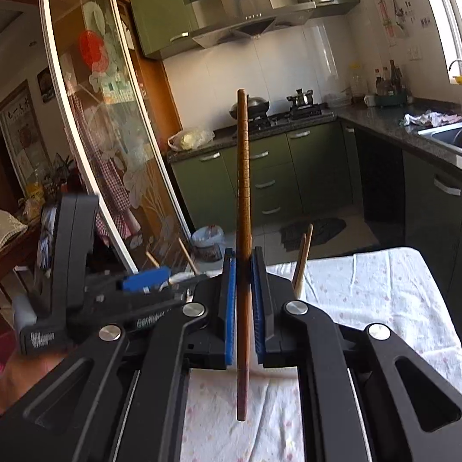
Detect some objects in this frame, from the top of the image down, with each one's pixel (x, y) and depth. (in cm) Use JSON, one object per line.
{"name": "gas stove", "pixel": [263, 123], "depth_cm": 201.0}
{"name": "white plastic bag", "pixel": [189, 139], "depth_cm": 193.4}

